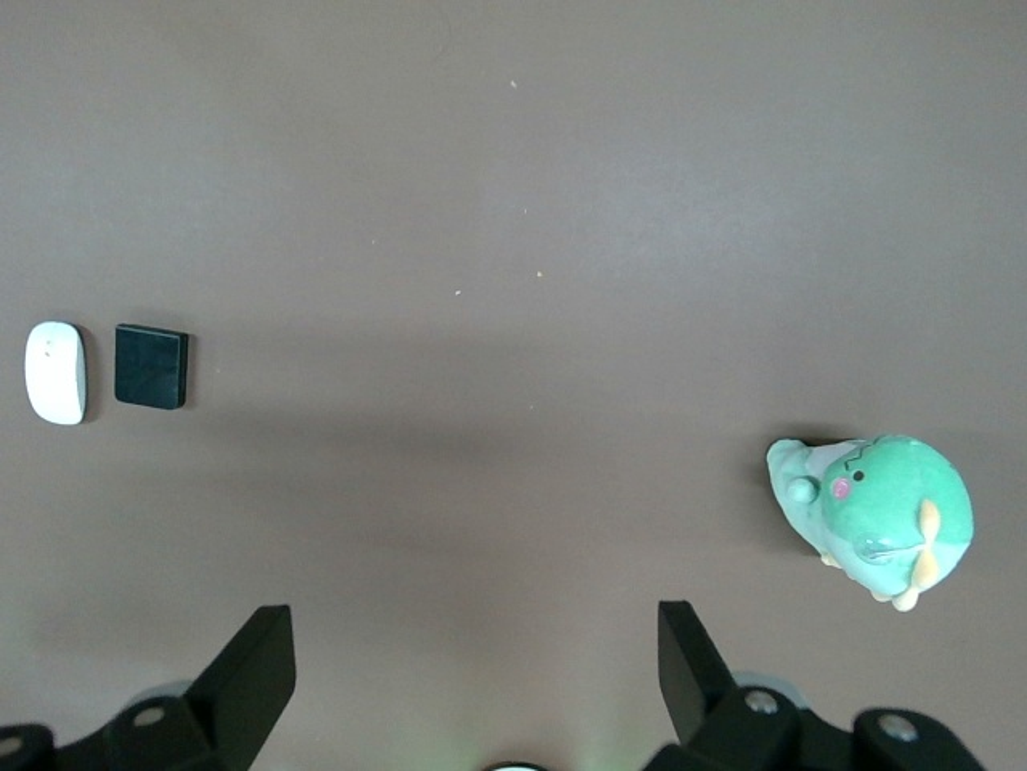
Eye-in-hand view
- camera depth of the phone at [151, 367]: 0.650 m
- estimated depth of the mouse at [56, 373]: 0.665 m
